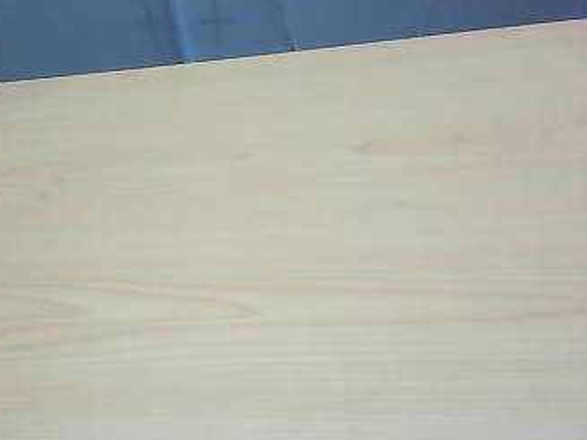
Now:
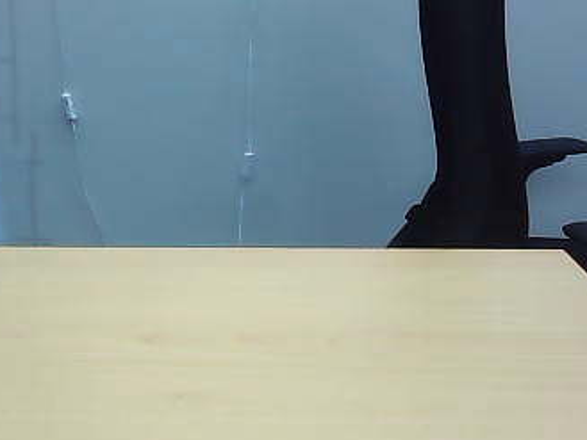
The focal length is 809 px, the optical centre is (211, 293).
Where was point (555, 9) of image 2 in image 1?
out of view
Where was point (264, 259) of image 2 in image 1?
[471, 45]
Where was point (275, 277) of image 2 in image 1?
[484, 66]
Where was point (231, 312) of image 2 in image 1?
[441, 111]
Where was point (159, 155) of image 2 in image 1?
out of view
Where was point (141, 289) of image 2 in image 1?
[350, 94]
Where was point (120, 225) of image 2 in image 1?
out of view
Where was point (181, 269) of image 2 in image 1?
[386, 68]
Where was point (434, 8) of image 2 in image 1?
out of view
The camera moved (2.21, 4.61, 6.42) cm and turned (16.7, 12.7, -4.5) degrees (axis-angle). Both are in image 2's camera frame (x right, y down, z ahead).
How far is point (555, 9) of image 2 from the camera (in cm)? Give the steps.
Same point in image 1: out of view, so can't triangulate
Depth ≈ 183.2 cm
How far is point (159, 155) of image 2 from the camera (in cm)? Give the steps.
Same point in image 1: out of view, so can't triangulate
Depth ≈ 201.5 cm
